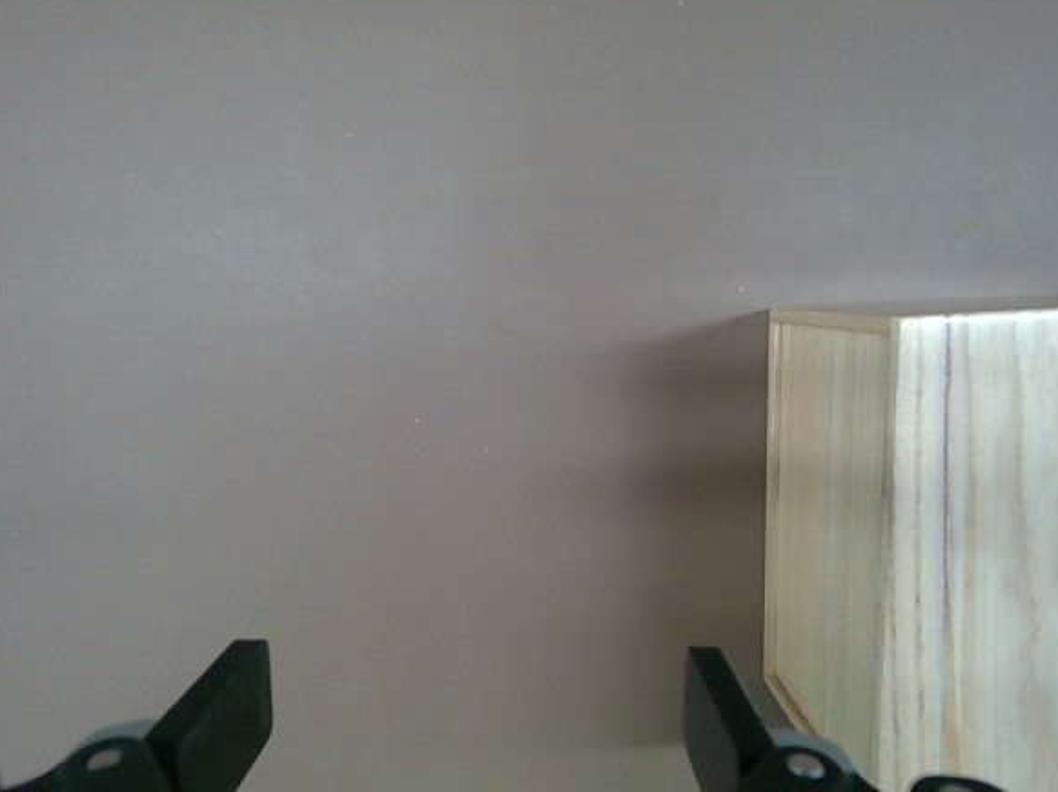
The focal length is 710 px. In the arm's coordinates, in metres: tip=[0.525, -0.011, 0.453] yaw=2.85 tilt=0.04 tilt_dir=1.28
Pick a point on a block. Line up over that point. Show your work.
Block: pixel (931, 550)
Going straight down, the gripper lands at: (511, 423)
Offset right in the image ≈ 0.255 m
Offset up in the image ≈ -0.055 m
Image right, in the arm's axes = (cos(yaw), sin(yaw)) = (cos(2.85), sin(2.85)) = (-0.958, 0.287)
Image up, in the arm's axes = (-sin(yaw), cos(yaw)) = (-0.287, -0.958)
Move = offset right * image right + offset up * image up = 0.255 * (-0.958, 0.287) + (-0.055) * (-0.287, -0.958) = (-0.229, 0.126) m
Goal = tip + move = (0.525, -0.011) + (-0.229, 0.126) = (0.296, 0.115) m
Distance to move = sqrt((-0.229)^2 + 0.126^2) = 0.261 m
Lined up to begin with (within 0.02 m)? 0.261 >= 0.02, so no
